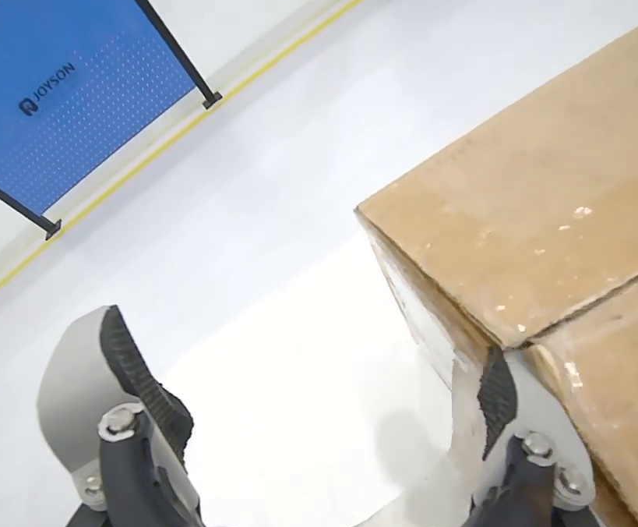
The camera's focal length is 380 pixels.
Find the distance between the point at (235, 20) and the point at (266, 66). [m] 0.31
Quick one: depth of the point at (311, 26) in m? 2.63
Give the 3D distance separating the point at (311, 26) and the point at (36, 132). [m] 1.85
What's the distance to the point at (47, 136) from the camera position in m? 2.36
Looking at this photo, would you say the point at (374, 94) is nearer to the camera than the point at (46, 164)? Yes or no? yes
